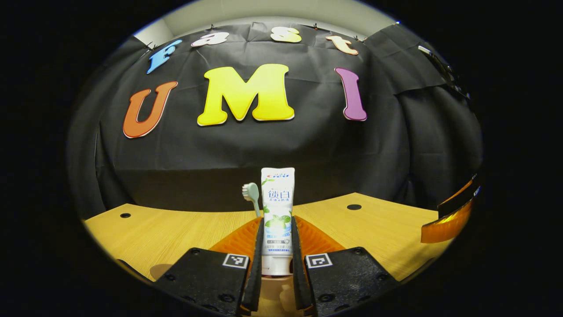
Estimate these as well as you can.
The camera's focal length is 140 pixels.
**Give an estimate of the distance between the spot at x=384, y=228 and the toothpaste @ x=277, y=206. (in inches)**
roughly 10.8 inches

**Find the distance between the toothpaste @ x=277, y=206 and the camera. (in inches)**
Around 5.1 inches.

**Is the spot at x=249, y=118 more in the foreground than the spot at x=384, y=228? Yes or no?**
no

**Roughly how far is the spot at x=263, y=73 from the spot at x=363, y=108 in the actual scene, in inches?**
Approximately 17.7 inches.

